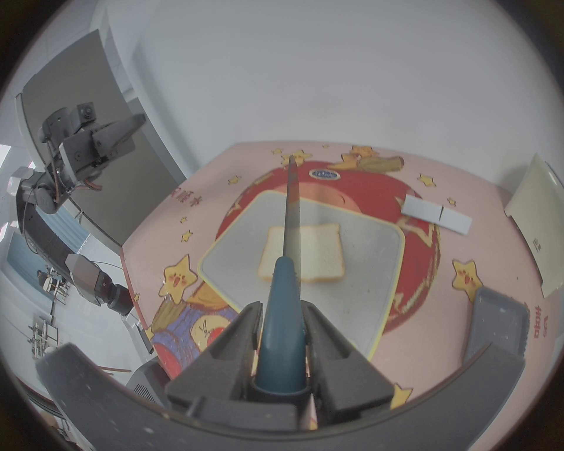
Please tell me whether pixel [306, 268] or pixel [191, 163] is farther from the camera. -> pixel [191, 163]
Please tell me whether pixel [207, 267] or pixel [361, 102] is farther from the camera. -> pixel [361, 102]
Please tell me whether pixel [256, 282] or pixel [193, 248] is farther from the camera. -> pixel [193, 248]
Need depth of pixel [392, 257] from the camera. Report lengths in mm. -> about 161 mm
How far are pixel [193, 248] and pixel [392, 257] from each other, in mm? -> about 312 mm
